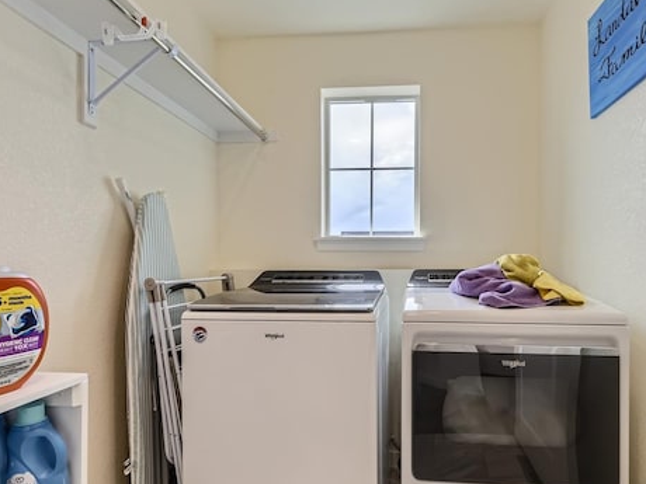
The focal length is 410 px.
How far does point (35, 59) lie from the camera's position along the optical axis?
1267 mm

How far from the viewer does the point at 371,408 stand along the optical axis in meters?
1.26

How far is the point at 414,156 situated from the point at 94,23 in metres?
1.59

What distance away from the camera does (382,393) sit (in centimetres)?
148

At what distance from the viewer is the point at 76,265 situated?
1.39 m

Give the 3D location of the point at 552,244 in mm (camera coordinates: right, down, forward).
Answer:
(1147, 14, 1930)

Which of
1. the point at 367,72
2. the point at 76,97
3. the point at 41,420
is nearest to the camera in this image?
the point at 41,420

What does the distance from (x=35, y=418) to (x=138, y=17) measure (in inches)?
41.9

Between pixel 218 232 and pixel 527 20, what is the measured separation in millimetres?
2055

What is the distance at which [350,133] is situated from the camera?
2.46 metres

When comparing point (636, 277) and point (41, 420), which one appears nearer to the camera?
point (41, 420)

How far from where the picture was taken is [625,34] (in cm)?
121

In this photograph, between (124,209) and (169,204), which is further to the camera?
(169,204)

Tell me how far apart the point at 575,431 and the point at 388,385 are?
0.89 metres

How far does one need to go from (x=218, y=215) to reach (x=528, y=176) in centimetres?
176

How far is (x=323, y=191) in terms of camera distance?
94.7 inches

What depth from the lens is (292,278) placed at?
223cm

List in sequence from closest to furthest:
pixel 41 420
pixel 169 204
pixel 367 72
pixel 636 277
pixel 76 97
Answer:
pixel 41 420 < pixel 636 277 < pixel 76 97 < pixel 169 204 < pixel 367 72

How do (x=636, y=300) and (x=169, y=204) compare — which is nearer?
(x=636, y=300)

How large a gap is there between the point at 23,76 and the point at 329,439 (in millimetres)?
1358

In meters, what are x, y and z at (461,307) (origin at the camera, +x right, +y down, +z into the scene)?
(0.45, 0.21, 1.27)

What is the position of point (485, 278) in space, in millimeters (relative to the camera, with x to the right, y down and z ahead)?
(607, 137, 1464)

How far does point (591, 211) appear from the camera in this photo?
58.8 inches
